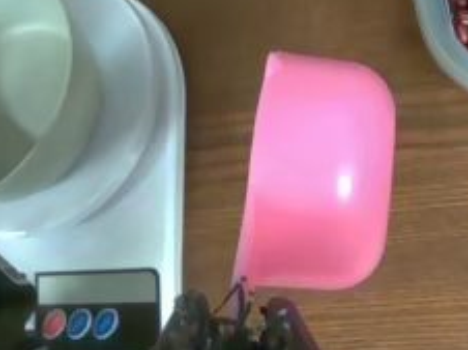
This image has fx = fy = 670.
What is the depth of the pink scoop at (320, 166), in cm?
10.3
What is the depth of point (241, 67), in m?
0.359
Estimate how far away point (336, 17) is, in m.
0.350
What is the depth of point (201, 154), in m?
0.349
